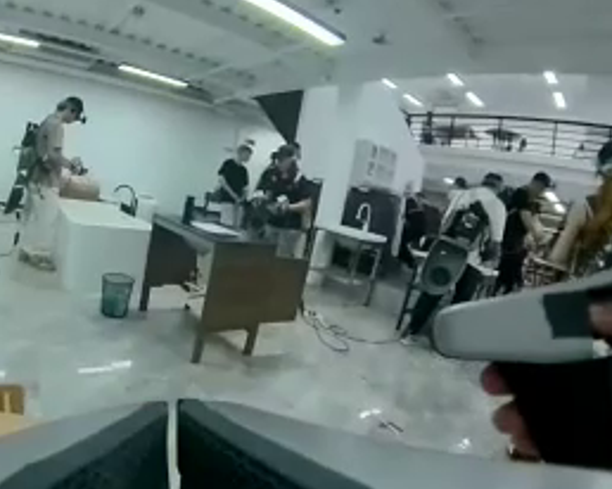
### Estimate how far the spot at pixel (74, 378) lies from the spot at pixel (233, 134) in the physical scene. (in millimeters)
They're about 4579 mm apart.

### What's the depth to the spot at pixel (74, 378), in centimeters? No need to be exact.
138 cm, roughly.

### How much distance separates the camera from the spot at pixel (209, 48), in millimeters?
4385 mm, roughly.

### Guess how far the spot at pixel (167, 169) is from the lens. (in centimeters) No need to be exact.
Somewhere near 484 cm.

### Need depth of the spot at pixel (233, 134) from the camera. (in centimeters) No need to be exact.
About 530 cm from the camera.

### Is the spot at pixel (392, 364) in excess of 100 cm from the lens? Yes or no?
yes

